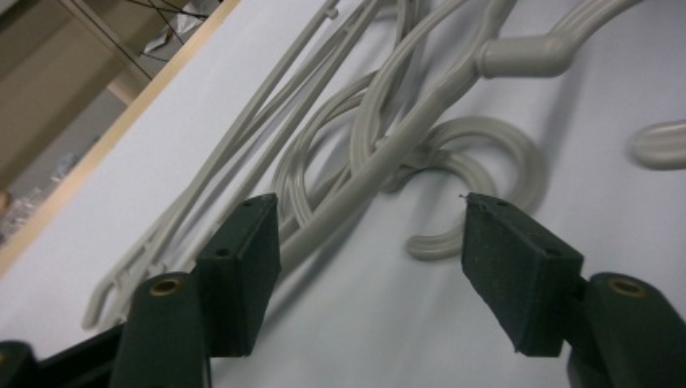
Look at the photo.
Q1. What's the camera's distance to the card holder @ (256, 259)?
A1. The camera can't see the card holder from here.

